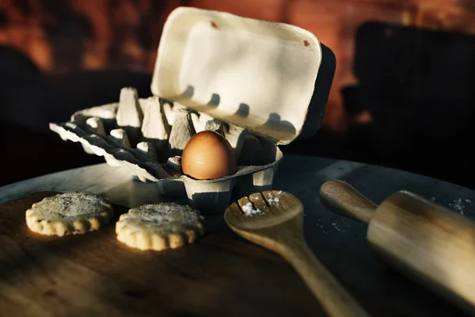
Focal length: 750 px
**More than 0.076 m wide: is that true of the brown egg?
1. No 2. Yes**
1. No

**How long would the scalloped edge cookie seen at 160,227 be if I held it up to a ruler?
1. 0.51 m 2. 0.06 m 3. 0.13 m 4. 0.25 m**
2. 0.06 m

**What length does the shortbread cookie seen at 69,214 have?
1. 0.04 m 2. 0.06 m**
2. 0.06 m

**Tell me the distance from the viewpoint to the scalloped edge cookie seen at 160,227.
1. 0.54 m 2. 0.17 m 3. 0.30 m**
1. 0.54 m

